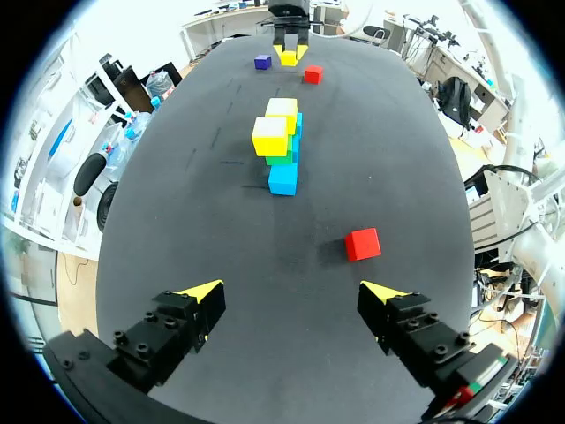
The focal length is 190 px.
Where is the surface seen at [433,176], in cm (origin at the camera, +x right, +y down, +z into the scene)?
(24.5, -6.8, 24.4)

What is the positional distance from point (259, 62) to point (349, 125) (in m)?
0.272

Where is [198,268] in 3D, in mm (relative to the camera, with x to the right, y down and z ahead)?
(-117, 66, 207)

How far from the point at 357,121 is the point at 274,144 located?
19.7 cm

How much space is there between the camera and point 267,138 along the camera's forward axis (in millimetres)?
157

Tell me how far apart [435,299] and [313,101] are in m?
0.383

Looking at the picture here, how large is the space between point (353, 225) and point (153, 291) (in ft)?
0.952

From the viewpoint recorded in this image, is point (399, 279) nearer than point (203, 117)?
Yes

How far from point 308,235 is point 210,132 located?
234mm

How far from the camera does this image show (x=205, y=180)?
245mm

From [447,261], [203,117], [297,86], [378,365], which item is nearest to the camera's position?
[378,365]

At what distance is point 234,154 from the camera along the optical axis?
257 mm

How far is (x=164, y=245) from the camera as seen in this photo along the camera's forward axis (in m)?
0.216

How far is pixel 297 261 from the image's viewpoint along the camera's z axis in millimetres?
210

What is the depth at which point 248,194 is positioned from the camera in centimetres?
23.6

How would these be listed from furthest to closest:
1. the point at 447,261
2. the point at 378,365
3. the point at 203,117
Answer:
the point at 203,117, the point at 447,261, the point at 378,365

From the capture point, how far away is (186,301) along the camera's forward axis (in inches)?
2.54

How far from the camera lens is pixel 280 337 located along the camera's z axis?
7.15 inches

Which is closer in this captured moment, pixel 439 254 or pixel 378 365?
pixel 378 365

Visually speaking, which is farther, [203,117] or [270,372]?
[203,117]

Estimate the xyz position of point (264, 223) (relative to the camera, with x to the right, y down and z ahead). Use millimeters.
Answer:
(-32, 9, 224)

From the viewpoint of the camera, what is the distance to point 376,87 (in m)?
0.318

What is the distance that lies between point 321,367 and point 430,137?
0.433 metres
